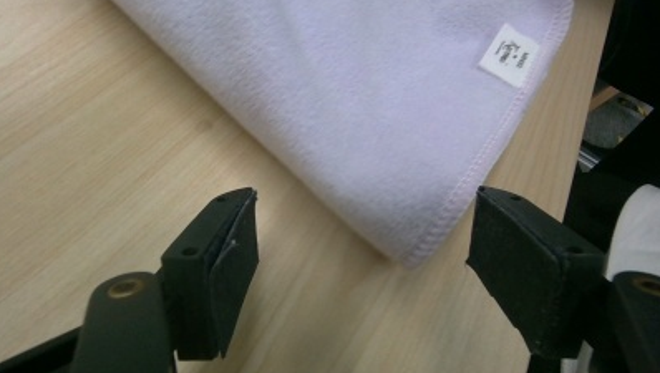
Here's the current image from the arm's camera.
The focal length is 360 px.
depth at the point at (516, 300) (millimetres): 78
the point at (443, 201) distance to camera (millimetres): 135
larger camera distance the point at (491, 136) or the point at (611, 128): point at (611, 128)
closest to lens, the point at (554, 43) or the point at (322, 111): point at (322, 111)
